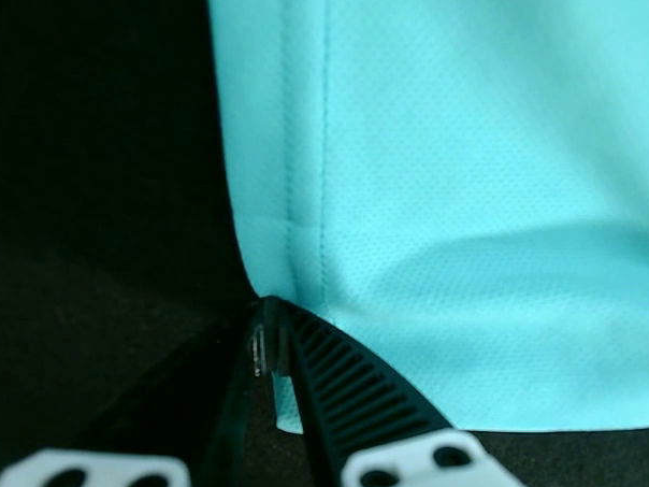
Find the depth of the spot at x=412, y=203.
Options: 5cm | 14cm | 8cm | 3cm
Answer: 14cm
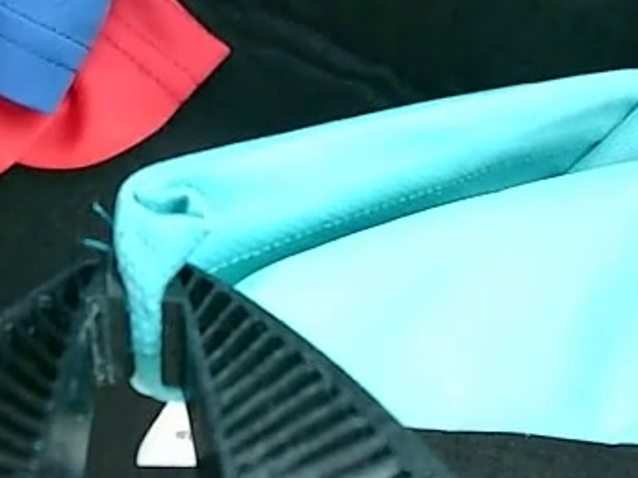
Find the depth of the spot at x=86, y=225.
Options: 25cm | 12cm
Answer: 25cm
